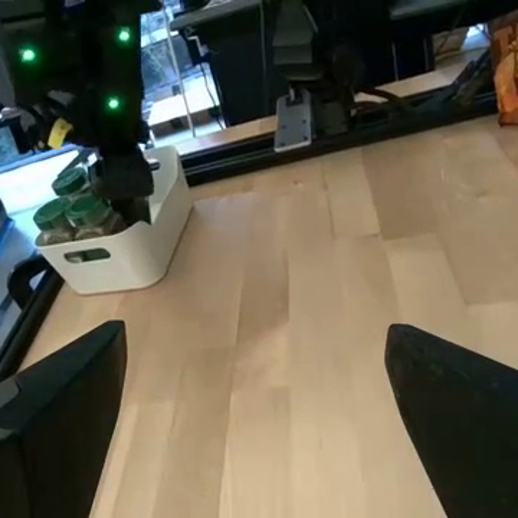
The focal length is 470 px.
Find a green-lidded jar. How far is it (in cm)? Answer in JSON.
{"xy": [49, 217], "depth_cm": 49.4}
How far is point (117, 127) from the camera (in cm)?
41.9
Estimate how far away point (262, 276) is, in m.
0.477
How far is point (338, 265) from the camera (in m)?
0.451
